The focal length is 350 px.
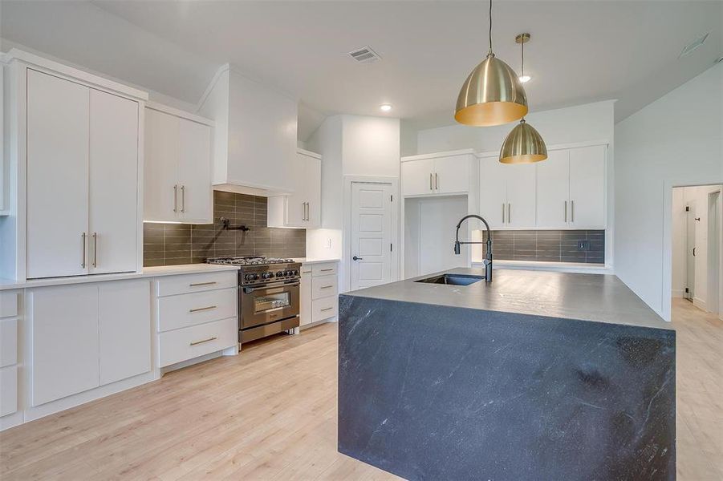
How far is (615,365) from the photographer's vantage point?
1.28 m

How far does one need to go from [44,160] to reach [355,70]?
2.78m

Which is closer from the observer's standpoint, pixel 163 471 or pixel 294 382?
pixel 163 471

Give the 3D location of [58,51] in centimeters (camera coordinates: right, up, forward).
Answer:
(-248, 154, 286)

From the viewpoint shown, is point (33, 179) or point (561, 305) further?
point (33, 179)

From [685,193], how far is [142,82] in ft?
30.4

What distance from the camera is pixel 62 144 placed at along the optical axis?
2.46 meters

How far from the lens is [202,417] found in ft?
7.73

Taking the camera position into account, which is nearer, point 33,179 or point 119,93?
point 33,179

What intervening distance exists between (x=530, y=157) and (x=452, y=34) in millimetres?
1291

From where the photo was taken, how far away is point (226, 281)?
349cm

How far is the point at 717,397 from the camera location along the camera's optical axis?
8.75 ft

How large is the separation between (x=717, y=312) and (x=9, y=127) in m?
8.64

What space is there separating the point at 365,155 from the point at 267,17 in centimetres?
243

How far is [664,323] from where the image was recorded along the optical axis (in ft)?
4.17

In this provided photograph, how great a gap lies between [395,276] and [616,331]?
152 inches

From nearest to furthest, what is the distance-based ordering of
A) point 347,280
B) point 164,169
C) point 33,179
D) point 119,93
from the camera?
point 33,179 → point 119,93 → point 164,169 → point 347,280

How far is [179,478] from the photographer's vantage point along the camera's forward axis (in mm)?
1750

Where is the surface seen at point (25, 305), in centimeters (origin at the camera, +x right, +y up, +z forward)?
(-216, -42, 225)

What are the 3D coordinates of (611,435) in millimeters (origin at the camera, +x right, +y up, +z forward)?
(921, -721, 1289)

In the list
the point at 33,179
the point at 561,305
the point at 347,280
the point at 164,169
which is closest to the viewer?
the point at 561,305

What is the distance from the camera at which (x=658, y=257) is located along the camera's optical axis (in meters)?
4.73

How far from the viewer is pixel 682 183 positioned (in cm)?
457
